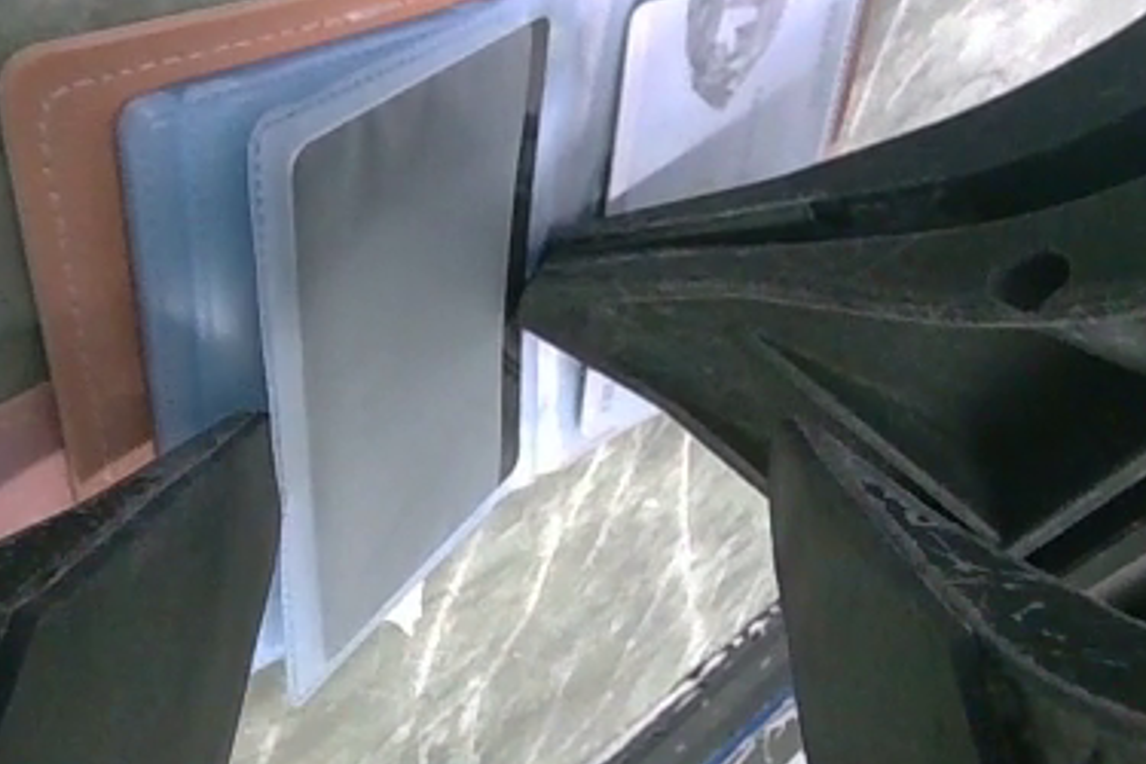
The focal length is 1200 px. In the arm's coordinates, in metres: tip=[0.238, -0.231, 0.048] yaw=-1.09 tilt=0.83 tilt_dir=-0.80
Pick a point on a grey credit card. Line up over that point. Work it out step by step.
Grey credit card: pixel (407, 291)
Going straight down, the gripper lands at: (405, 328)
Error right in the picture ≈ 0.001 m
Error up in the picture ≈ 0.005 m
Picture right, in the arm's axes = (cos(yaw), sin(yaw)) = (cos(-1.09), sin(-1.09)) = (0.462, -0.887)
Picture up, in the arm's axes = (-sin(yaw), cos(yaw)) = (0.887, 0.462)
Move = error right · picture right + error up · picture up = 0.001 · (0.462, -0.887) + 0.005 · (0.887, 0.462) = (0.005, 0.001) m
Goal = tip + move = (0.238, -0.231) + (0.005, 0.001) = (0.243, -0.230) m
Length of the move = √(0.005² + 0.001²) = 0.005 m
Lined up before the move (within 0.02 m)? 0.005 < 0.02, so yes
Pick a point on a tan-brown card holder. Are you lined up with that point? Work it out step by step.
Tan-brown card holder: pixel (87, 108)
Going straight down, the gripper lands at: (405, 328)
Error right in the picture ≈ -0.031 m
Error up in the picture ≈ 0.044 m
Picture right, in the arm's axes = (cos(yaw), sin(yaw)) = (cos(-1.09), sin(-1.09)) = (0.462, -0.887)
Picture up, in the arm's axes = (-sin(yaw), cos(yaw)) = (0.887, 0.462)
Move = error right · picture right + error up · picture up = -0.031 · (0.462, -0.887) + 0.044 · (0.887, 0.462) = (0.025, 0.048) m
Goal = tip + move = (0.238, -0.231) + (0.025, 0.048) = (0.263, -0.183) m
Length of the move = √(0.025² + 0.048²) = 0.054 m
Lined up (within 0.02 m)? 0.054 ≥ 0.02, so no
